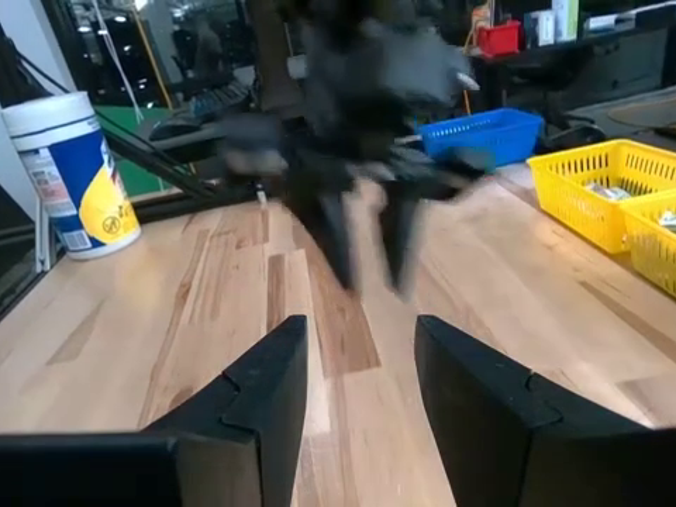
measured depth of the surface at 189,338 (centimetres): 41.4
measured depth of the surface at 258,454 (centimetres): 5.9
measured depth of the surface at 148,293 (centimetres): 51.0
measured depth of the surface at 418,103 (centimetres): 24.8
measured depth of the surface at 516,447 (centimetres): 6.2
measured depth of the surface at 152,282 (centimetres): 53.4
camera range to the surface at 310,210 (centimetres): 28.0
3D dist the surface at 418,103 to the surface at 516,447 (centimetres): 21.5
